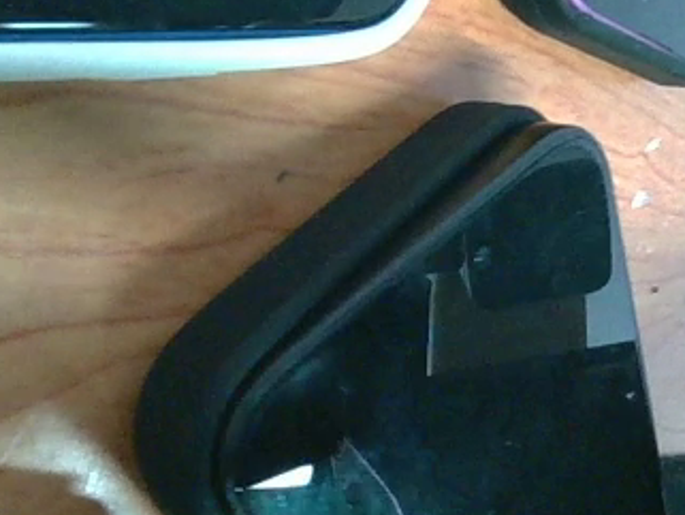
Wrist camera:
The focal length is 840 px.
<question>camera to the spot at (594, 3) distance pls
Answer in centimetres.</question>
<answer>12.2 cm</answer>
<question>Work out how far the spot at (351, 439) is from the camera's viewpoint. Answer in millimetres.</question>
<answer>98 mm</answer>
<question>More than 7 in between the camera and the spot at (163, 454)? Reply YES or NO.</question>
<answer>NO</answer>
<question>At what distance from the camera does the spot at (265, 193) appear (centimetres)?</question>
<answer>10.2 cm</answer>
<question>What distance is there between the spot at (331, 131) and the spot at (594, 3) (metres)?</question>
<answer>0.047 m</answer>
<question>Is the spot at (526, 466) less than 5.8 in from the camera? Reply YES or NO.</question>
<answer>YES</answer>
